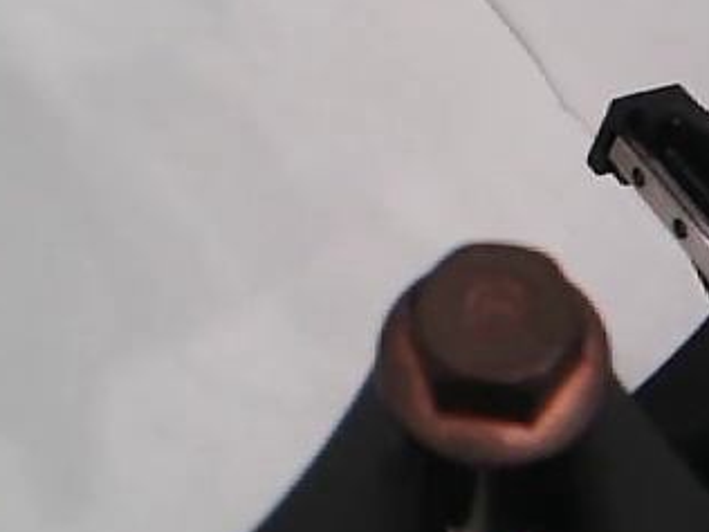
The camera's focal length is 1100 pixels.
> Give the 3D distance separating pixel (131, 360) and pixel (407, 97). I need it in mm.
288 millimetres
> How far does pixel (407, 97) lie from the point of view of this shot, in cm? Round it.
71 centimetres
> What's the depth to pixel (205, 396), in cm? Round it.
52 centimetres
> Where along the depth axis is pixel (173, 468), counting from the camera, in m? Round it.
0.49 metres
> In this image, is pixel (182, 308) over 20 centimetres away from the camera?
yes
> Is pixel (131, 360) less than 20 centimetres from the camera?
no
